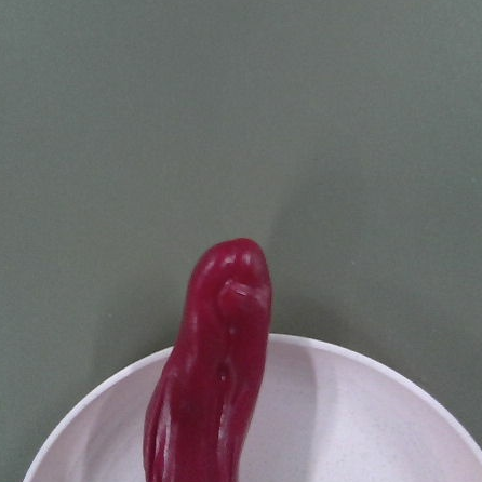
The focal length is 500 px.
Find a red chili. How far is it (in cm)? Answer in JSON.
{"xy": [200, 409], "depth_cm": 16.2}
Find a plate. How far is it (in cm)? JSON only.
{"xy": [342, 426], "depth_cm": 20.3}
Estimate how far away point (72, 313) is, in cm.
22.0
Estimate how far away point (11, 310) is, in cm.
22.2
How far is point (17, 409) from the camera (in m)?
0.22
